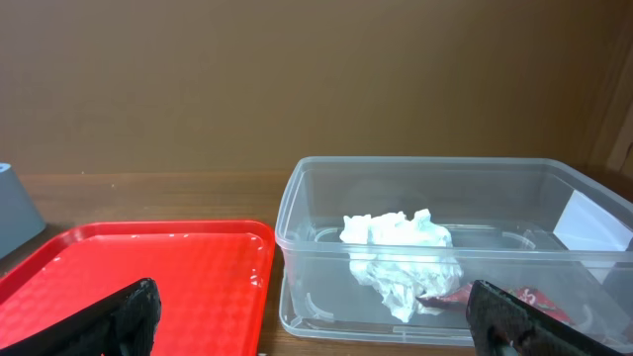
Compute the lateral displacement of the red tray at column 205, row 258 from the center of the fingertips. Answer in millimetres. Roughly is fine. Don't use digits.
Answer: left one hundred thirty-five millimetres
Report the distance the red tray lies ahead of the fingertips along the gripper's heading. Answer in millimetres. Roughly is fine. Don't use digits.
Answer: two hundred forty-five millimetres
